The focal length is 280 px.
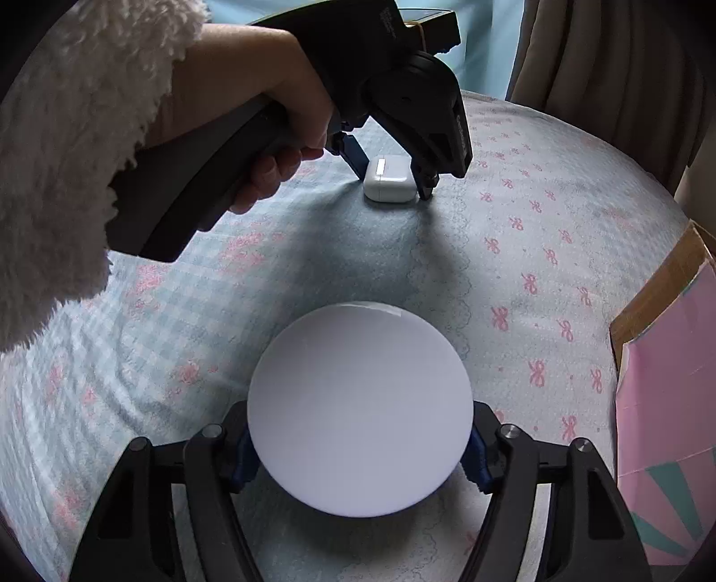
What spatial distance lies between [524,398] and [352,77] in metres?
0.166

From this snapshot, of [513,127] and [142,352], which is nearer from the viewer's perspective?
[142,352]

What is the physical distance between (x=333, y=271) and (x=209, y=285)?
3.31 inches

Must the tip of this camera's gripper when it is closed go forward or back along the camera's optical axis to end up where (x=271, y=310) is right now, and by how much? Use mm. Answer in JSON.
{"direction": "forward", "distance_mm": 22}

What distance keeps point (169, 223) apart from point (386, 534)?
0.141 m

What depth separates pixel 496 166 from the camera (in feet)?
0.758

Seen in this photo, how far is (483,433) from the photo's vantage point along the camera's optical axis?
7.6cm

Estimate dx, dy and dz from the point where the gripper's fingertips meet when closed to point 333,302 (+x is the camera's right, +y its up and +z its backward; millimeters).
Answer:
(-15, 38, -23)

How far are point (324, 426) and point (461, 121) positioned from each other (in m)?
0.148

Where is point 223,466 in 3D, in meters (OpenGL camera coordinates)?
(-0.040, -0.047, -0.063)

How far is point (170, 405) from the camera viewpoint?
117 millimetres

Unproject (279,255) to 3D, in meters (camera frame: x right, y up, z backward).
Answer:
(-0.052, 0.033, -0.175)

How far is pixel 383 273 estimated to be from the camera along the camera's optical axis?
0.162m

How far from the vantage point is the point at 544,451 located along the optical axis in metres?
0.066

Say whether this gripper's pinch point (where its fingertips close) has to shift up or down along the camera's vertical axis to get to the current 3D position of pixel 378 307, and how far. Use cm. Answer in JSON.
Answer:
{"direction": "up", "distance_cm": 3.6}

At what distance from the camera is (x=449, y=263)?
6.48 inches

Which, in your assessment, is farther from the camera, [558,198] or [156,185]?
[558,198]

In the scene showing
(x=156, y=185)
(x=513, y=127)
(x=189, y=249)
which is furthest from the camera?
(x=513, y=127)

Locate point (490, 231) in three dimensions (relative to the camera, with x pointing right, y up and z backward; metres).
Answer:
(0.097, 0.054, -0.179)

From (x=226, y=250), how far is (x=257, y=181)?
10.5 centimetres

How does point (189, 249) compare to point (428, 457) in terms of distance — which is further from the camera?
point (189, 249)

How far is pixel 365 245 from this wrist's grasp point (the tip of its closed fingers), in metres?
0.089

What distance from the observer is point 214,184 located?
7.7 cm

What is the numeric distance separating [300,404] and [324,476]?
0.021 meters

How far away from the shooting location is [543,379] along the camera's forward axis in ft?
0.385

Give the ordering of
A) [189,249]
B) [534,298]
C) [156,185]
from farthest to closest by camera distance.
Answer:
1. [189,249]
2. [534,298]
3. [156,185]

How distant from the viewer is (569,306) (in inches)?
5.46
